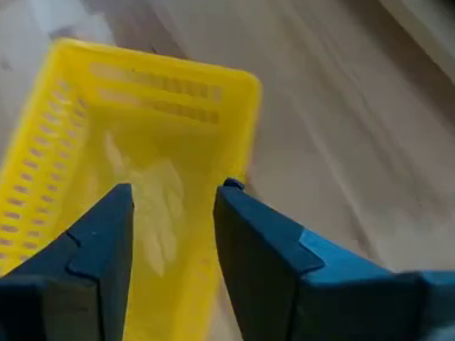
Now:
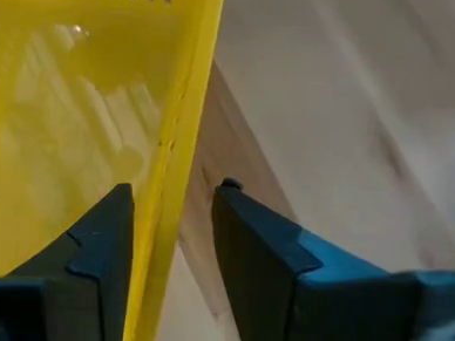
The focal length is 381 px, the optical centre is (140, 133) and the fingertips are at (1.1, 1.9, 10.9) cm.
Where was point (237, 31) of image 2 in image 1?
[262, 151]
